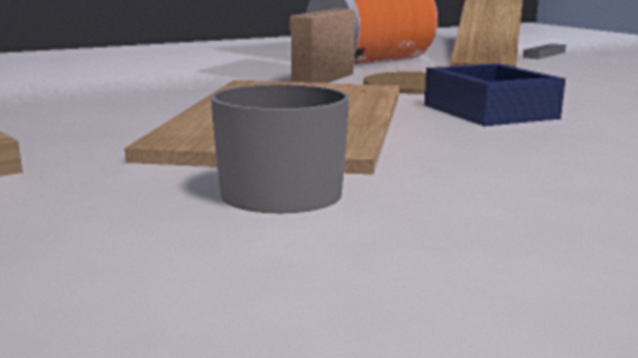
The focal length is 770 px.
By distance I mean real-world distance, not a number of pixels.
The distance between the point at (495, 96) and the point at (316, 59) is 17.6 centimeters.
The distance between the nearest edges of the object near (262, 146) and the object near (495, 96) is 15.8 centimeters.
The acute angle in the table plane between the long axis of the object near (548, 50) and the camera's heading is 38 degrees.
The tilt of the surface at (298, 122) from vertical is 1 degree.
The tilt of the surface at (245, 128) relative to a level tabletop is 88 degrees.
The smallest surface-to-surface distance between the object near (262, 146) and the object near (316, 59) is 24.6 centimeters.
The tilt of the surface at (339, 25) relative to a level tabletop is 90 degrees.
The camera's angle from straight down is 74 degrees.
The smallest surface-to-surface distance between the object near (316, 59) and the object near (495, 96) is 10.2 centimeters.
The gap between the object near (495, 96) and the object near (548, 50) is 24.1 centimeters.
